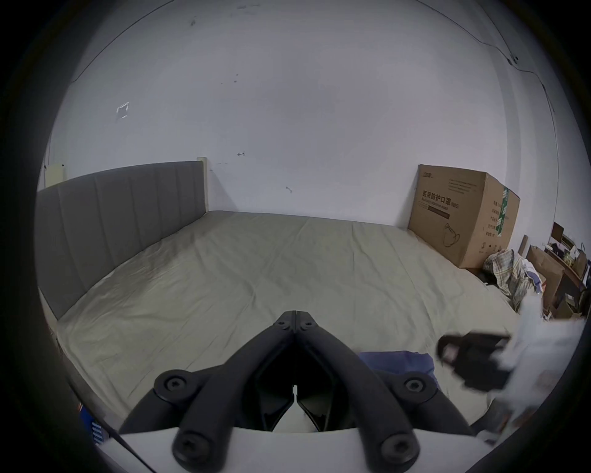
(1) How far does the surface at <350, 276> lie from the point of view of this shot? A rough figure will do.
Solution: The surface at <350, 276> sits about 53 cm away.
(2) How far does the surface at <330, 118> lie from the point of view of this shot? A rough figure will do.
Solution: The surface at <330, 118> sits about 93 cm away.
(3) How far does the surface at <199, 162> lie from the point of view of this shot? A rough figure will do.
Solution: The surface at <199, 162> sits about 96 cm away.
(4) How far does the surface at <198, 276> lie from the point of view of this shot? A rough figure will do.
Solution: The surface at <198, 276> sits about 47 cm away.
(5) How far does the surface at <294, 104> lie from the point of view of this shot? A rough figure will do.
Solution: The surface at <294, 104> sits about 90 cm away.
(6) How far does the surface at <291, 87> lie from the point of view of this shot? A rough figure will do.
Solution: The surface at <291, 87> sits about 85 cm away.
